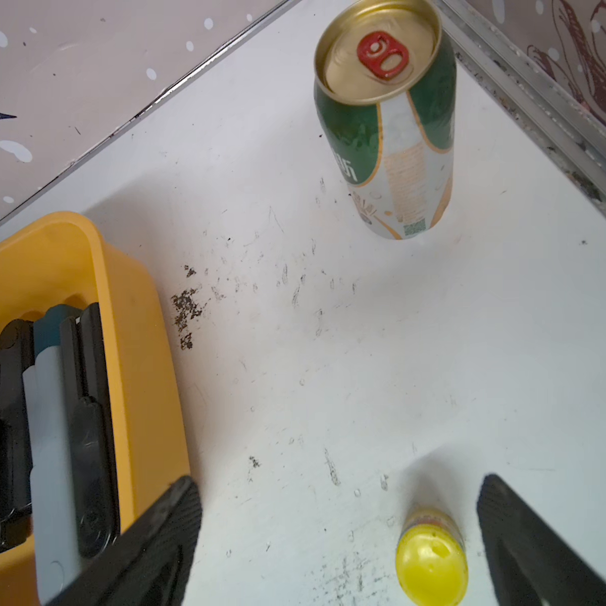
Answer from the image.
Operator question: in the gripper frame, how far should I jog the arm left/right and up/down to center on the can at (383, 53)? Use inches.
right by 0.7, up by 4.3

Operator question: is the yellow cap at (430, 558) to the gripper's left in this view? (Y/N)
N

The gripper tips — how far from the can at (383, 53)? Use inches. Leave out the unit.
6.0

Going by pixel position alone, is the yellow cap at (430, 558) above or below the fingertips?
below

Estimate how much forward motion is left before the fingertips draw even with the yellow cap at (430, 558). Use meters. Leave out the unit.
0.030

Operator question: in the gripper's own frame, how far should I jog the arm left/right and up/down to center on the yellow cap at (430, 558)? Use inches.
right by 1.6, down by 3.3

